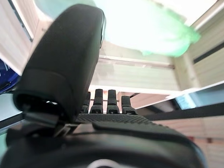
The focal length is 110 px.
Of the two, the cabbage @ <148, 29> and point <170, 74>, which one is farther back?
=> Point <170, 74> is further away.
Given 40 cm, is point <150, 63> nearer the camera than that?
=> Yes.
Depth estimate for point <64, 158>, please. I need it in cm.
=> Close to 3.8 cm.
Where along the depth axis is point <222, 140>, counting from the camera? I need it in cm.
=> Maybe 24.0 cm.
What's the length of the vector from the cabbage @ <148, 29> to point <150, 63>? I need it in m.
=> Approximately 0.106 m.
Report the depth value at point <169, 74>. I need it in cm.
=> Somewhere near 28.1 cm.
